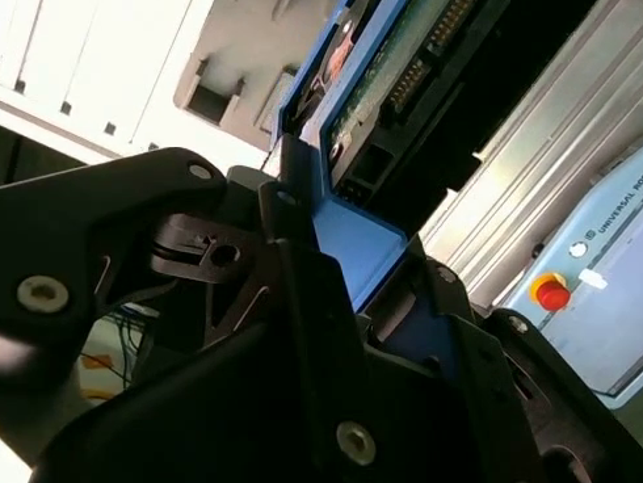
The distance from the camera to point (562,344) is 0.571 meters.
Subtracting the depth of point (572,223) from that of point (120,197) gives -0.400 meters.
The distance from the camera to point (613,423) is 0.105 meters.
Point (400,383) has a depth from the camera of 0.089 meters.
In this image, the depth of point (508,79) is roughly 0.114 meters.
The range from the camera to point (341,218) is 0.127 meters.
